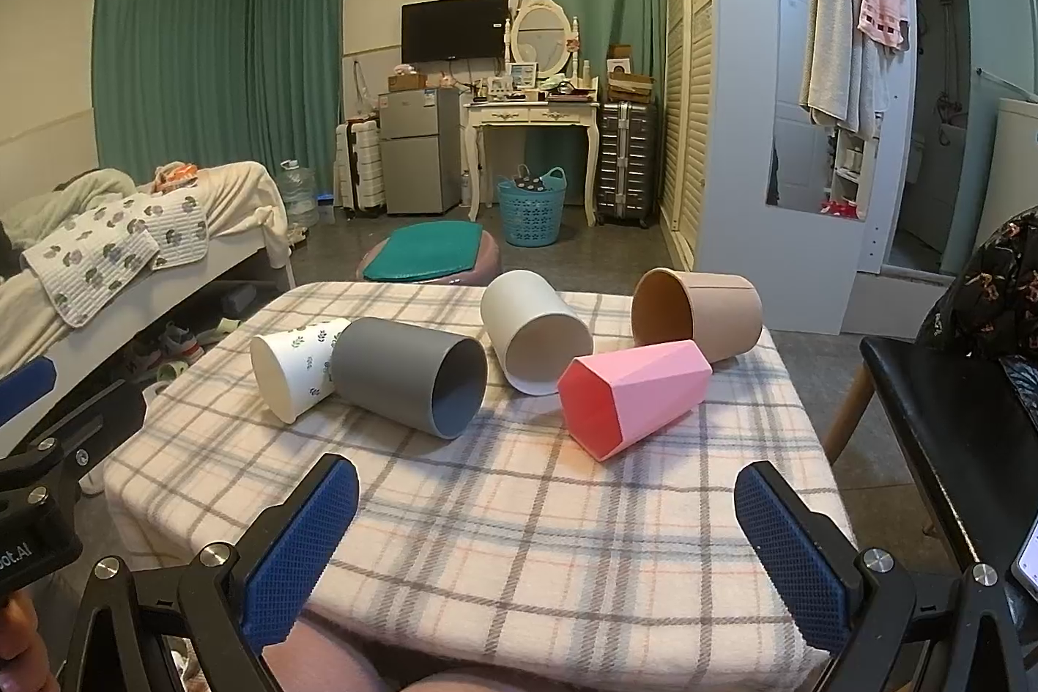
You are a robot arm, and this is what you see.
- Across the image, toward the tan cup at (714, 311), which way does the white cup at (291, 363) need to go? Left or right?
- Right
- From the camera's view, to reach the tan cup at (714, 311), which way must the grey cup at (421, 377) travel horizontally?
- Right
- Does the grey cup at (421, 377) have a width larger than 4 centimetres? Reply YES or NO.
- YES
